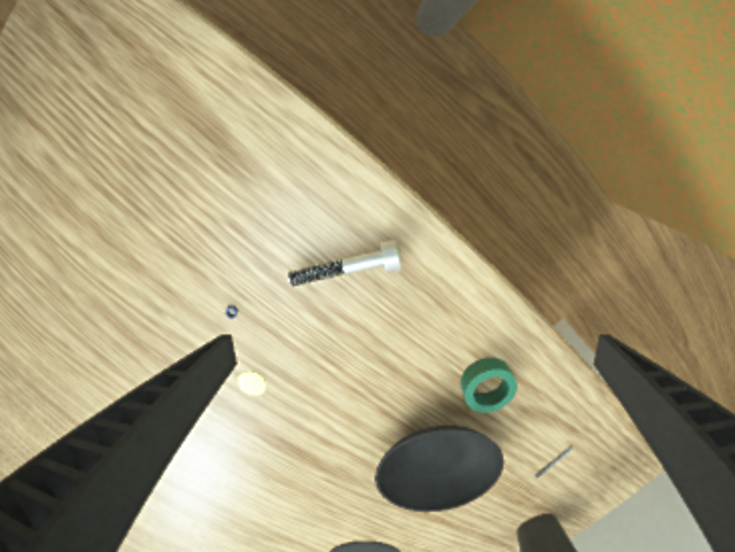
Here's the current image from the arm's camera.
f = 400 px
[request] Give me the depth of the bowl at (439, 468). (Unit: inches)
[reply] 14.5 in.
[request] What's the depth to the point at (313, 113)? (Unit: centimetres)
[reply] 25.1 cm.
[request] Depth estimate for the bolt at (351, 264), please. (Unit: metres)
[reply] 0.273 m.
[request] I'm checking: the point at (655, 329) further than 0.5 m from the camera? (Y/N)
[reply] Y.
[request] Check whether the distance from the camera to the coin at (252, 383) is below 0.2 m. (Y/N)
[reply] N.
